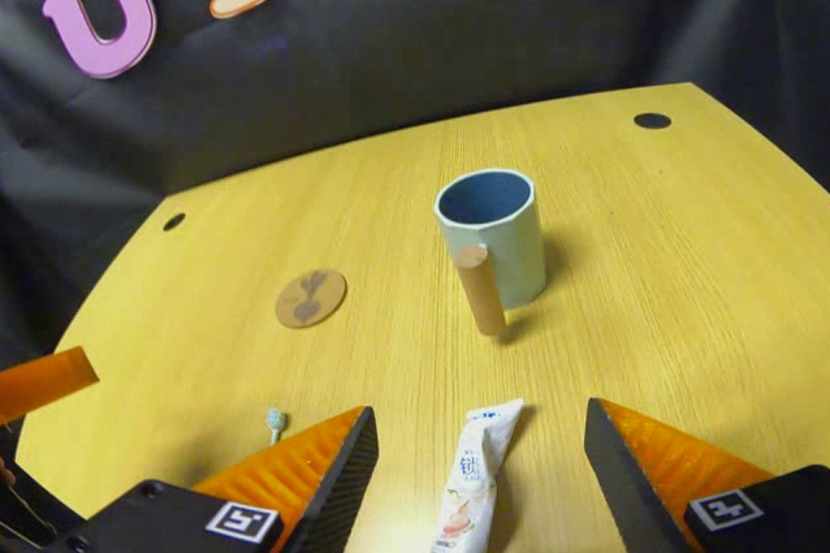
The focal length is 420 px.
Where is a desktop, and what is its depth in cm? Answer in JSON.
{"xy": [748, 303], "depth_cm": 27.7}
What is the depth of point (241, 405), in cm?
29.8
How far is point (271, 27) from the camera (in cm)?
53.6
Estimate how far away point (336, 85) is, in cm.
62.0
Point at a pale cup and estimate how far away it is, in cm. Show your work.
Location: (492, 233)
Opposite edges: (449, 249), (541, 230)
Apparent span = √((541 − 449)² + (249 − 230)²) = 94 px
Actual span ≈ 6.8 cm
Distance = focal length × actual span / apparent span = 420 × 6.8 / 94 = 30.4 cm
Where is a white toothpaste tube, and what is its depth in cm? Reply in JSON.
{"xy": [467, 493], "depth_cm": 20.1}
